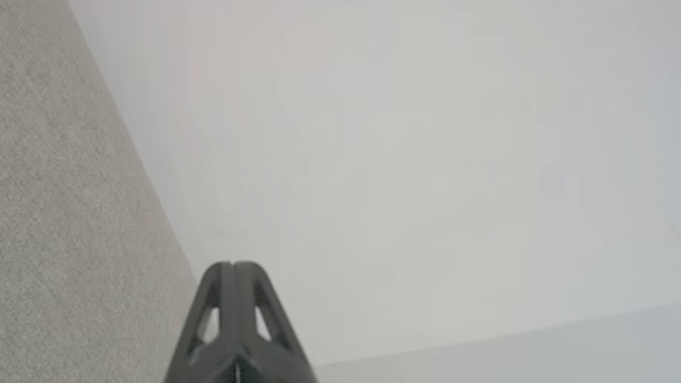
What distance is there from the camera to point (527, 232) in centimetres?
67.5

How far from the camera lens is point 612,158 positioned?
60.6 centimetres

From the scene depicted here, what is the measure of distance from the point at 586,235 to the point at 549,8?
303mm

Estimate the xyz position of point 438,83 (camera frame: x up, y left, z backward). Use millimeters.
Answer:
(115, -98, -554)

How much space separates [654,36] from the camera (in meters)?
0.524

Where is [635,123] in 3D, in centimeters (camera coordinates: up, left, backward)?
(7.2, -30.1, -58.1)

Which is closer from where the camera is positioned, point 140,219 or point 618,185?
point 140,219

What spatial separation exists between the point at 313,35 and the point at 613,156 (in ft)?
1.166

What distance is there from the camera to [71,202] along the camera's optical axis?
264mm

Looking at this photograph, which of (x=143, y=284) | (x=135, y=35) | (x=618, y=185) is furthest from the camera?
(x=618, y=185)

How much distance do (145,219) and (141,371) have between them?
0.409 ft

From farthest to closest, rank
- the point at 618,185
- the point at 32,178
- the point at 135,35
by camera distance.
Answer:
the point at 618,185
the point at 135,35
the point at 32,178

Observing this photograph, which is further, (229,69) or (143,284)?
(229,69)

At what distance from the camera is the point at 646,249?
0.697 m

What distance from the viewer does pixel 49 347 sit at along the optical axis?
21.3 centimetres

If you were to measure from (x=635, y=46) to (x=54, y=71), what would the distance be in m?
0.520

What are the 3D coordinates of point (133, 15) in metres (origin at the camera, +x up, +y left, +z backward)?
(0.185, 0.213, -0.480)

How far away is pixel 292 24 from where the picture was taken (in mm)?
504

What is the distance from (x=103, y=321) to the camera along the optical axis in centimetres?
26.6

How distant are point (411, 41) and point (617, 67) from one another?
200 mm

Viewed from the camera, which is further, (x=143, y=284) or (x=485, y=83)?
(x=485, y=83)

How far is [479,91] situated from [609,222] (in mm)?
248

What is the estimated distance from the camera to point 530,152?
602mm
